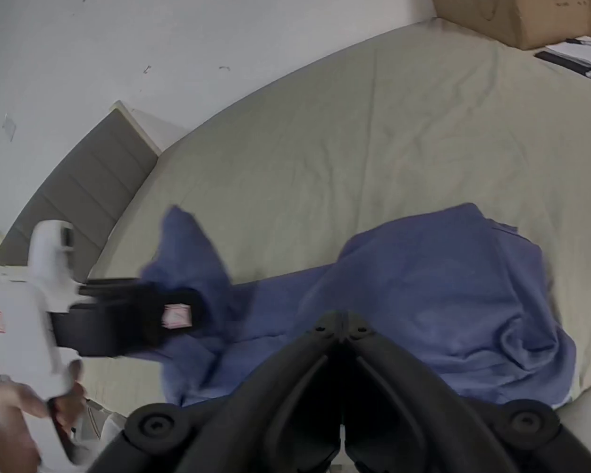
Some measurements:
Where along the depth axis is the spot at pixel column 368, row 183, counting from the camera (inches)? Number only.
13.9
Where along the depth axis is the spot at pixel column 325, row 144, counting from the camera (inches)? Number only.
18.6
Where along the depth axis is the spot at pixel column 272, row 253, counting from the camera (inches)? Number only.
14.7
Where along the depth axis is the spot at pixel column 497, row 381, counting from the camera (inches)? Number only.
5.6
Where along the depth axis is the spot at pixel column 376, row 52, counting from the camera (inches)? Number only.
26.9
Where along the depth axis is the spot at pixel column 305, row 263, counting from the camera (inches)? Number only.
13.1
